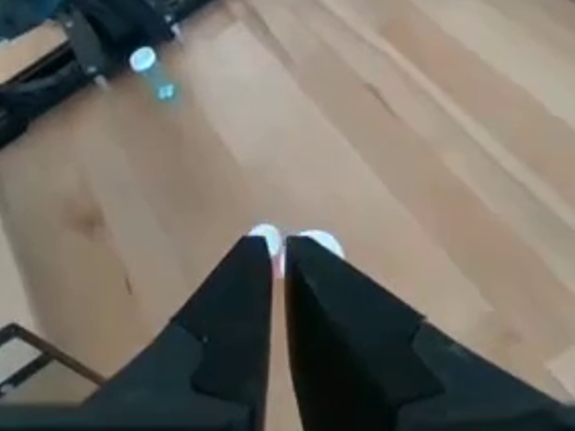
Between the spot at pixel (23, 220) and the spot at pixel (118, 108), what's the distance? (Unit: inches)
6.4
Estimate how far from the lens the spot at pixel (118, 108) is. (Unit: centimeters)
73.0
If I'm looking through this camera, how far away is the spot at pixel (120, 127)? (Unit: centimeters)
71.3
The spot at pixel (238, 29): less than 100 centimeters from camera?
Yep.
